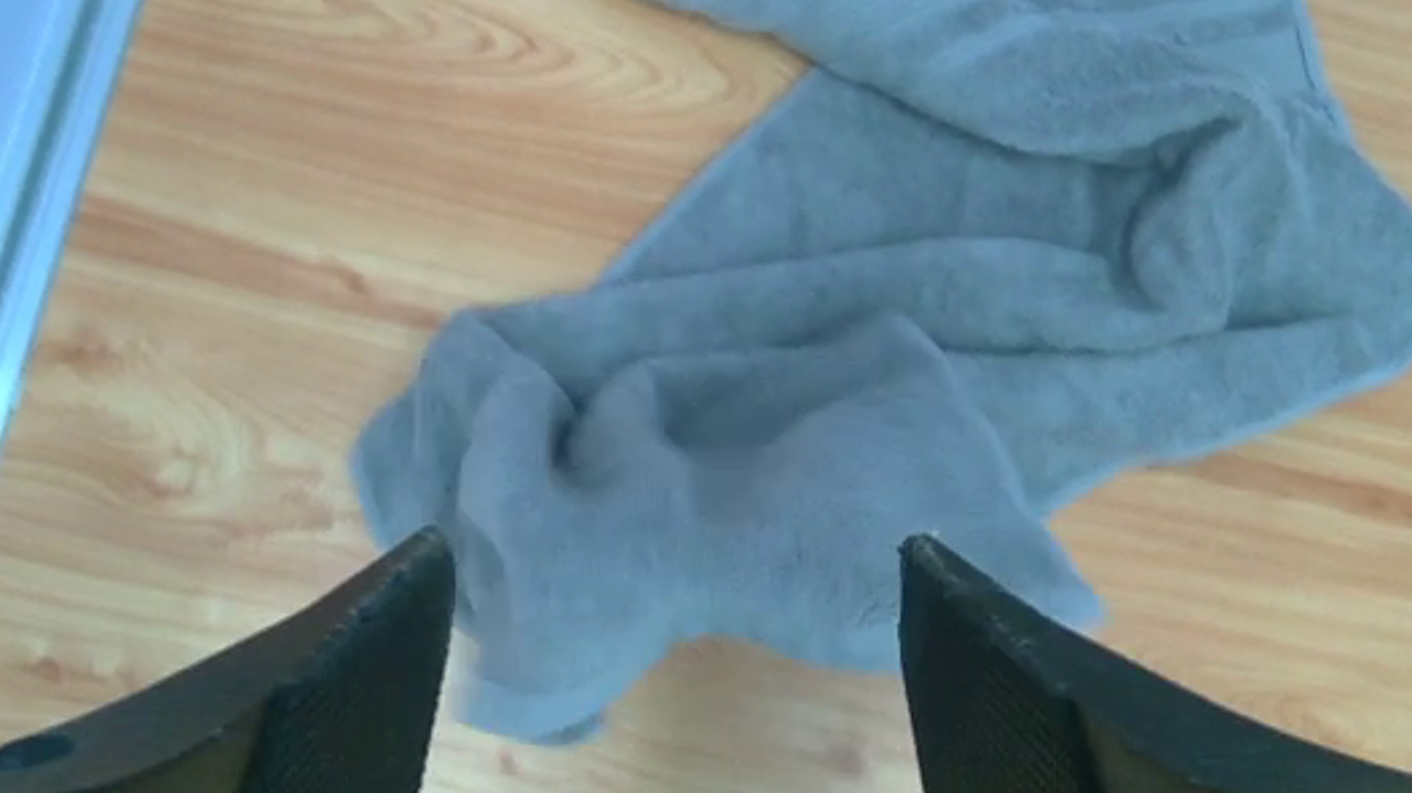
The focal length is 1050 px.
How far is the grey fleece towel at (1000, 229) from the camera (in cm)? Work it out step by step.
Physical size: about 38.7 cm
Endpoints: (423, 357), (1357, 151)
Apparent size = sqrt((1357 - 423)^2 + (357 - 151)^2) = 956 px
Depth = focal length * physical size / apparent size = 1050 * 38.7 / 956 = 42.5 cm
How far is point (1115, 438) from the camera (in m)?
0.41
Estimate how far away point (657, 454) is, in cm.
37.2
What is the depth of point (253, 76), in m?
0.42
